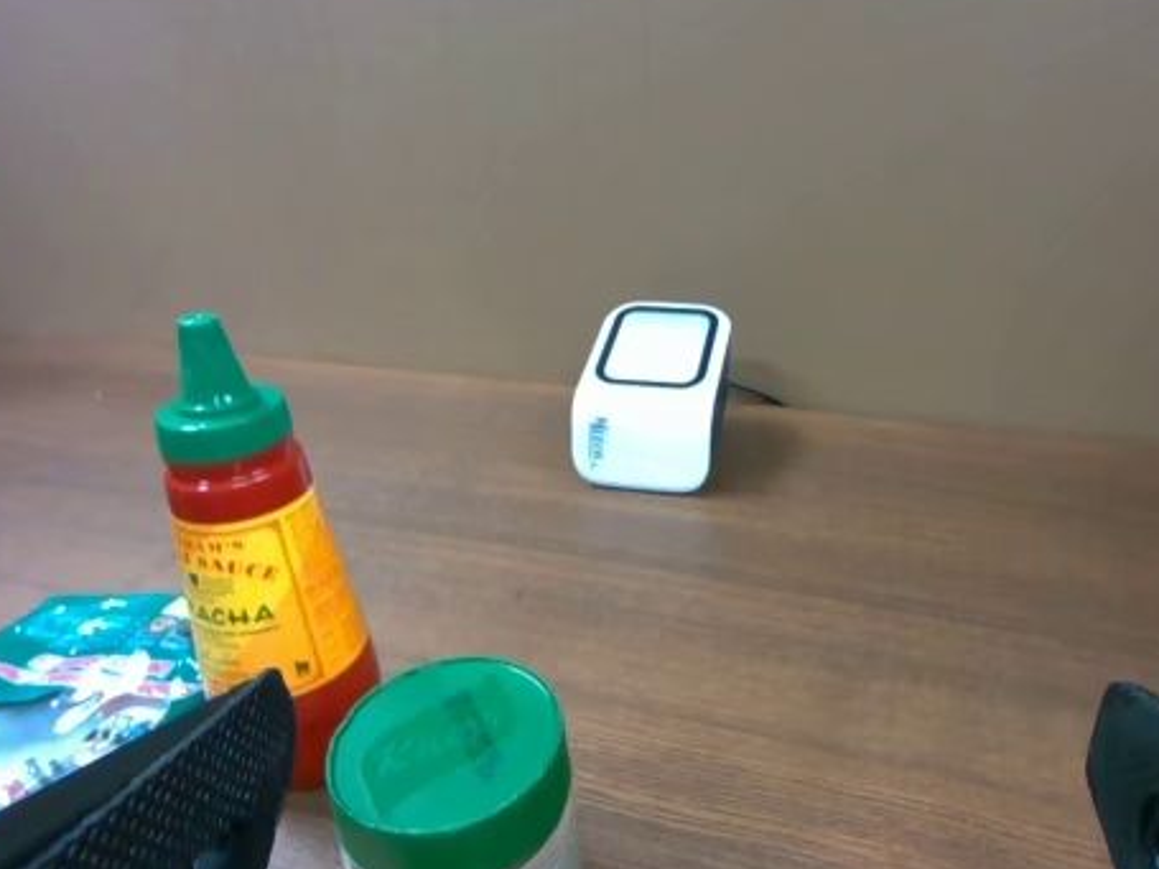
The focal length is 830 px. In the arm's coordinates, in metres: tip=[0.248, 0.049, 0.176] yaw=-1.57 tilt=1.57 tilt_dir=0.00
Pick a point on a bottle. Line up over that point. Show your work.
Bottle: at (273, 602)
Spot straight below the gripper: below the picture
Gap right in the picture: about -0.145 m
Gap up in the picture: about 0.156 m
Picture right, in the arm's axes = (cos(yaw), sin(yaw)) = (cos(-1.57), sin(-1.57)) = (0.001, -1.000)
Picture up, in the arm's axes = (-sin(yaw), cos(yaw)) = (1.000, 0.001)
Move = gap right * picture right + gap up * picture up = -0.145 * (0.001, -1.000) + 0.156 * (1.000, 0.001) = (0.156, 0.145) m
Goal = tip + move = (0.248, 0.049) + (0.156, 0.145) = (0.404, 0.194) m
Length of the move = sqrt(0.156^2 + 0.145^2) = 0.213 m
Lined up before the move (within 0.02 m)? 0.213 >= 0.02, so no
